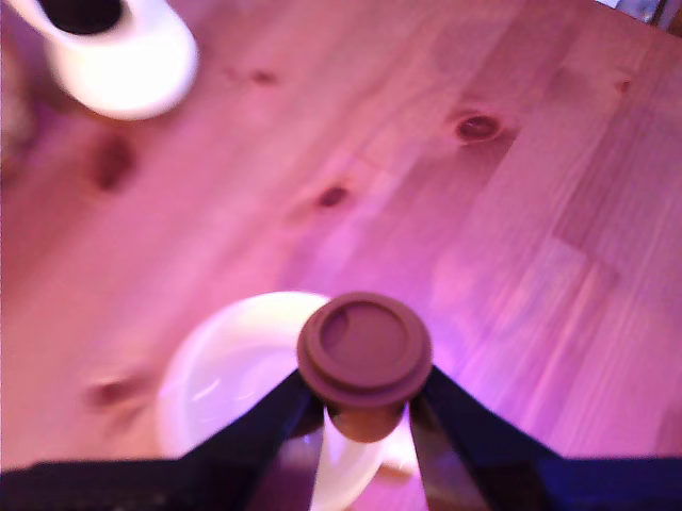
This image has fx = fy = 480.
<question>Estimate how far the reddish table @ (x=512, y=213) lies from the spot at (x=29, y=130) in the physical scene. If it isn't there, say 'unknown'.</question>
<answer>Roughly 29.8 cm</answer>
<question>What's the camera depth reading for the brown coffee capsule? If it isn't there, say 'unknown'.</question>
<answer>Roughly 9.5 cm</answer>
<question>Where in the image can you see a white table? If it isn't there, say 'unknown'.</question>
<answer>unknown</answer>
